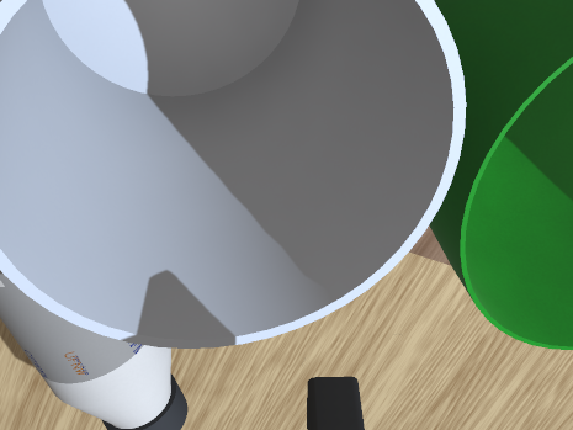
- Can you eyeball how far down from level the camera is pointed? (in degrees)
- 52 degrees
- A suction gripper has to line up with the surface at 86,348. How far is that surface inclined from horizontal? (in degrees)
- 6 degrees
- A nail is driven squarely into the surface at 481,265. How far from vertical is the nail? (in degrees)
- 86 degrees
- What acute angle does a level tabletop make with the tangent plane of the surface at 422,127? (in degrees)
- 90 degrees
